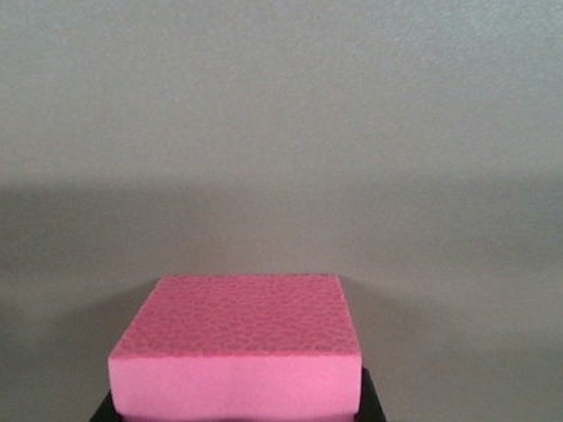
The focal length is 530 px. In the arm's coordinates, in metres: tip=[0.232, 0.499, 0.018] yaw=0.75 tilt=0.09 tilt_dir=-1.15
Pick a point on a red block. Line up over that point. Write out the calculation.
Red block: pixel (237, 373)
Spot straight below the gripper: (246, 388)
Offset right in the picture ≈ 0.002 m
Offset up in the picture ≈ 0.026 m
Picture right, in the arm's axes = (cos(yaw), sin(yaw)) = (cos(0.75), sin(0.75)) = (0.732, 0.682)
Picture up, in the arm's axes = (-sin(yaw), cos(yaw)) = (-0.682, 0.732)
Move = offset right * picture right + offset up * picture up = 0.002 * (0.732, 0.682) + 0.026 * (-0.682, 0.732) = (-0.016, 0.020) m
Goal = tip + move = (0.232, 0.499) + (-0.016, 0.020) = (0.216, 0.519) m
Length of the move = sqrt((-0.016)^2 + 0.020^2) = 0.026 m
Lined up already (within 0.02 m)? 0.026 >= 0.02, so no
